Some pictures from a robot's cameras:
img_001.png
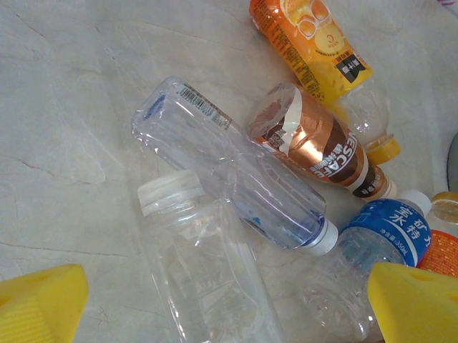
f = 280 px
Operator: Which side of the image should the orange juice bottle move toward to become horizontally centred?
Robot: Left.
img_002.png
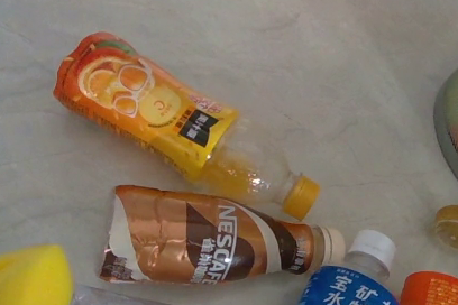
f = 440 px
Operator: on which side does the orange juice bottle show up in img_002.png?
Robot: Left.
